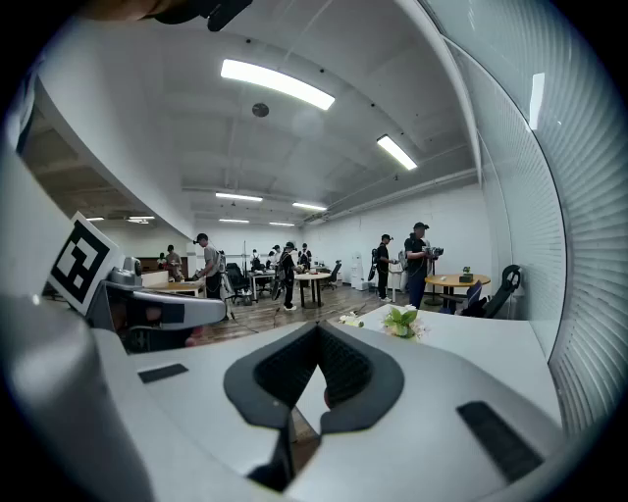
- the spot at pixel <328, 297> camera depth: 406 cm
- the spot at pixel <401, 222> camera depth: 386 cm
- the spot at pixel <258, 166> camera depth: 343 cm
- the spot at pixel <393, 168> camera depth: 337 cm
